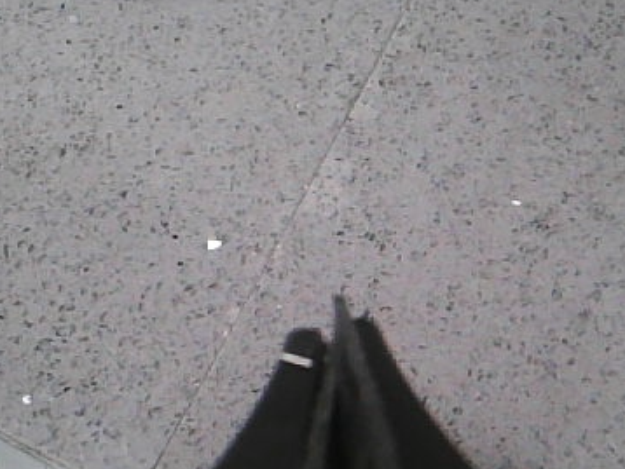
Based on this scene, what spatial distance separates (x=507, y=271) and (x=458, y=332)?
3.0cm

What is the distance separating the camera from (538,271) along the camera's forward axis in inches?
12.25

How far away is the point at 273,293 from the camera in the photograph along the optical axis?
30.5 centimetres

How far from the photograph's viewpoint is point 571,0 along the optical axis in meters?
0.357

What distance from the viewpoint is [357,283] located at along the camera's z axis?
307mm

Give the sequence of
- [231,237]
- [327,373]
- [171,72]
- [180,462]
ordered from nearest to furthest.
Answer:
1. [327,373]
2. [180,462]
3. [231,237]
4. [171,72]

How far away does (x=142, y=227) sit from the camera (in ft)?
1.027

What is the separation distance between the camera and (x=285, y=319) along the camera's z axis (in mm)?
302

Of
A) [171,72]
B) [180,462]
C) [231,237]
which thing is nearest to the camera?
[180,462]

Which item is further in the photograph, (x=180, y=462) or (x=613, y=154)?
(x=613, y=154)

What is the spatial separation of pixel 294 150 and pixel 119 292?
0.271 feet

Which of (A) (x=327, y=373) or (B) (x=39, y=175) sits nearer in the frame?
(A) (x=327, y=373)

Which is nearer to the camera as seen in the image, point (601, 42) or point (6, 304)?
point (6, 304)

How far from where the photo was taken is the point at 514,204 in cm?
32.1

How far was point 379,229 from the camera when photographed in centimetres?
31.5

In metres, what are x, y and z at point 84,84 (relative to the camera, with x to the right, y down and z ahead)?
(-0.089, -0.059, 0.335)

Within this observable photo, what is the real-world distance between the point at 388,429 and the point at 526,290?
23.1cm

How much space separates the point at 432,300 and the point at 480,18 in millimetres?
126

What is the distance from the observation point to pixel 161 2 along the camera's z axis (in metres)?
0.351

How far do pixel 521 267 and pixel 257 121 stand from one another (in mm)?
113

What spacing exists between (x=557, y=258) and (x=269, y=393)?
237mm

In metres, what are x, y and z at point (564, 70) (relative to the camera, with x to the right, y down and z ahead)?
(0.102, -0.066, 0.344)

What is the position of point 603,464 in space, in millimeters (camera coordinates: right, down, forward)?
(94, 74, 287)
